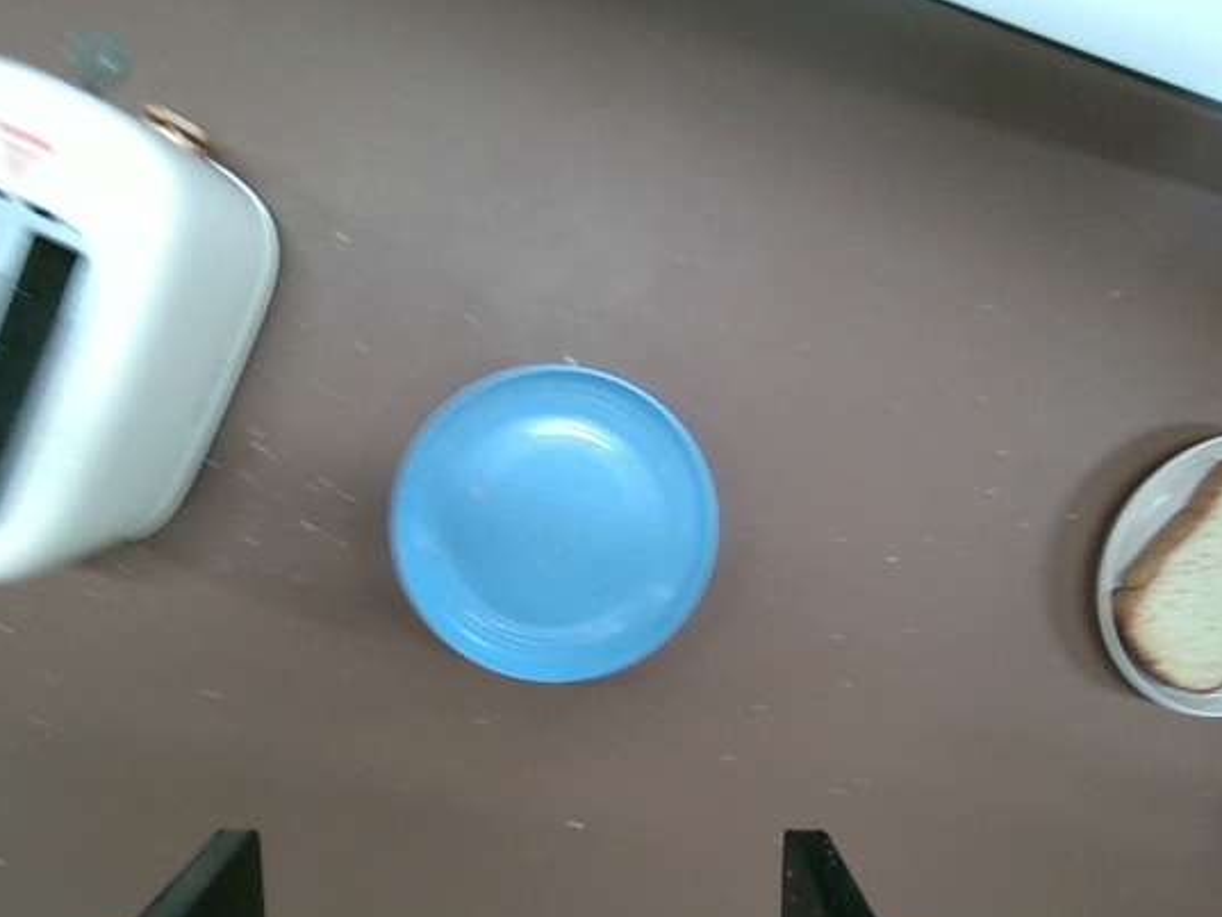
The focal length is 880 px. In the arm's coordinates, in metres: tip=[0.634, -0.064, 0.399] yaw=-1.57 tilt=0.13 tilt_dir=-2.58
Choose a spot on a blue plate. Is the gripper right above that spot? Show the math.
Blue plate: at (556, 515)
Where the gripper would land: (520, 492)
Gap right in the picture ≈ 0.022 m
Gap up in the picture ≈ -0.015 m
Picture right, in the arm's axes = (cos(yaw), sin(yaw)) = (cos(-1.57), sin(-1.57)) = (0.001, -1.000)
Picture up, in the arm's axes = (-sin(yaw), cos(yaw)) = (1.000, 0.001)
Move = gap right · picture right + gap up · picture up = 0.022 · (0.001, -1.000) + (-0.015) · (1.000, 0.001) = (-0.015, -0.022) m
Goal = tip + move = (0.634, -0.064) + (-0.015, -0.022) = (0.619, -0.086) m
Distance to move = √((-0.015)² + (-0.022)²) = 0.027 m
Lined up (within 0.02 m)? 0.027 ≥ 0.02, so no
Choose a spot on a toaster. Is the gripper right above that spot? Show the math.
Toaster: at (114, 283)
Where the gripper would land: (520, 492)
Gap right in the picture ≈ -0.166 m
Gap up in the picture ≈ 0.120 m
Picture right, in the arm's axes = (cos(yaw), sin(yaw)) = (cos(-1.57), sin(-1.57)) = (0.001, -1.000)
Picture up, in the arm's axes = (-sin(yaw), cos(yaw)) = (1.000, 0.001)
Move = gap right · picture right + gap up · picture up = -0.166 · (0.001, -1.000) + 0.120 · (1.000, 0.001) = (0.120, 0.166) m
Goal = tip + move = (0.634, -0.064) + (0.120, 0.166) = (0.754, 0.102) m
Distance to move = √(0.120² + 0.166²) = 0.205 m
Lined up (within 0.02 m)? 0.205 ≥ 0.02, so no
